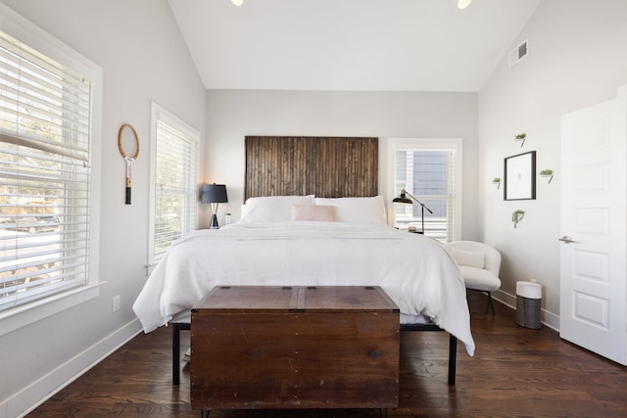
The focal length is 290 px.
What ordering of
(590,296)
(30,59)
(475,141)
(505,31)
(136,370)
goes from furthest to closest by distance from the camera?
(475,141), (505,31), (590,296), (136,370), (30,59)

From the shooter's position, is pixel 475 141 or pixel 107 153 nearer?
pixel 107 153

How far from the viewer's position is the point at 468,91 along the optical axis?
4109 mm

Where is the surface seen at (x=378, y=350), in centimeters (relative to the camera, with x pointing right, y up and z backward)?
(32, -70, -142)

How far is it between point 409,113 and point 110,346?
427 centimetres

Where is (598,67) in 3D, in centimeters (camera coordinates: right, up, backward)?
(237, 118, -239)

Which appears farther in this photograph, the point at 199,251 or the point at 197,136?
the point at 197,136

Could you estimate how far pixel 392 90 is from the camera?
411cm

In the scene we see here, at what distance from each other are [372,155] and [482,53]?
5.88 feet

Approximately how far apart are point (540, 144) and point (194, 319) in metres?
3.54

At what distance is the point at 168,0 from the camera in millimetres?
3072

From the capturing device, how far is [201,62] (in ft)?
12.3

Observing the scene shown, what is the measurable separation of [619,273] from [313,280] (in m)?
2.25

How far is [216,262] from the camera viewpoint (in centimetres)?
183

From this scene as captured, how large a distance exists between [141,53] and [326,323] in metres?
2.83

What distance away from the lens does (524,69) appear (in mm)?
3205

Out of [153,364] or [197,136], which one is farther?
[197,136]

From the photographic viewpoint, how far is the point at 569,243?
8.03 feet

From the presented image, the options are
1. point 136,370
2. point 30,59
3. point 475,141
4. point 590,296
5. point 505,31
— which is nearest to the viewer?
point 30,59

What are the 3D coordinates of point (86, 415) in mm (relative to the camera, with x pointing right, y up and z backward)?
(-1204, -1097, -1525)

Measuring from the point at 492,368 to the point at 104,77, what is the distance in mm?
3518

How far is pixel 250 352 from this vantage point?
1.40m

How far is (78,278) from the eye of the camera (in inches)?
77.8
